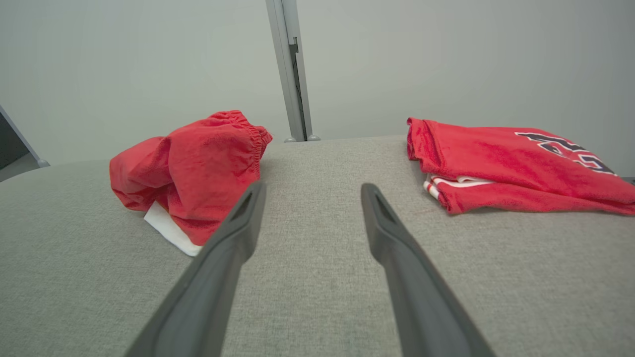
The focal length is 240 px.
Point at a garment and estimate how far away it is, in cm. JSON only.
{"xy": [190, 170], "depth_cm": 19.6}
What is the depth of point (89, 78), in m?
0.67
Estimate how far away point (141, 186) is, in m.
0.21
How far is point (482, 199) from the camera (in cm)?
22.3
